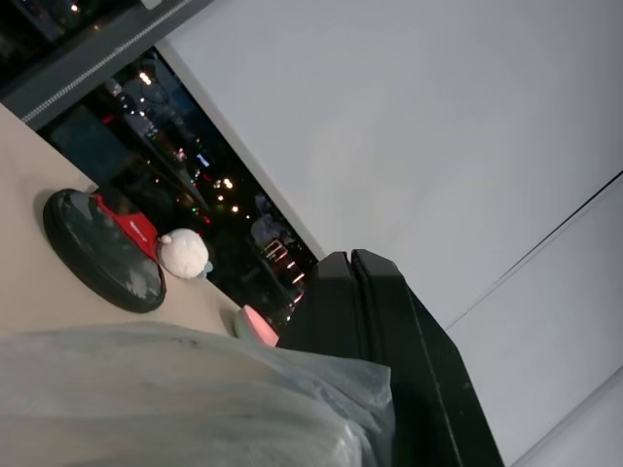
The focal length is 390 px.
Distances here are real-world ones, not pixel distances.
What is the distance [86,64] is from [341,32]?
20.65 inches

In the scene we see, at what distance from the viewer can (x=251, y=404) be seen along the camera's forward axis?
0.055m

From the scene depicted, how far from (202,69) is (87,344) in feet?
2.815

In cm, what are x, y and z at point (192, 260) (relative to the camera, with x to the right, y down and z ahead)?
(-20.0, 4.1, 62.8)

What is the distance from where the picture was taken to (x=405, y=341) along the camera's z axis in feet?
0.210

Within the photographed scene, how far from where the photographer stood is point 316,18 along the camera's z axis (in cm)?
82.9

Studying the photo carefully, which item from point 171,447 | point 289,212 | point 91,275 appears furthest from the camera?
point 289,212

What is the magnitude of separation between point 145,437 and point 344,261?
0.174ft

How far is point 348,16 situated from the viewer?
84.3cm

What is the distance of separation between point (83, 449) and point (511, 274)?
1448mm

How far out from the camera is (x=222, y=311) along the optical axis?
71.9 centimetres

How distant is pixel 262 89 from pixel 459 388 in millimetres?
890

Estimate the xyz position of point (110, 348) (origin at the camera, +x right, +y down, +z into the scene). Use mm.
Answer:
(-37, 20, 68)

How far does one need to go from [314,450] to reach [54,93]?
0.840m

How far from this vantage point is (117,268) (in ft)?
1.425

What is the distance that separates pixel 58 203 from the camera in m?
0.414

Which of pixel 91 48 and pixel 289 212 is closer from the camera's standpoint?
pixel 91 48

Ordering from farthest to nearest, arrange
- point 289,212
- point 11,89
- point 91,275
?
point 289,212, point 11,89, point 91,275

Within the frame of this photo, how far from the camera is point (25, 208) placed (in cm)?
38.5

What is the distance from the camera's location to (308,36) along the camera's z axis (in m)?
0.840

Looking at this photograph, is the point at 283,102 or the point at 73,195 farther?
the point at 283,102

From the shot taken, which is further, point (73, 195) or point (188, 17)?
point (188, 17)

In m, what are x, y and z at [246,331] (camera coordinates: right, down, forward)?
(-0.116, 0.166, 0.664)
